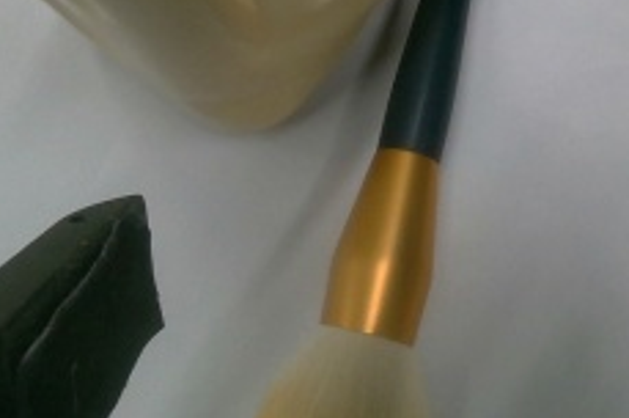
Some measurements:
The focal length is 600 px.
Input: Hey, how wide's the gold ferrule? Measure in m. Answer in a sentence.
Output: To grasp the gold ferrule, the gripper must open about 0.022 meters.
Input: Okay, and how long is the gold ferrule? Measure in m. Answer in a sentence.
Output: Tip to tip, the gold ferrule measures about 0.044 meters.
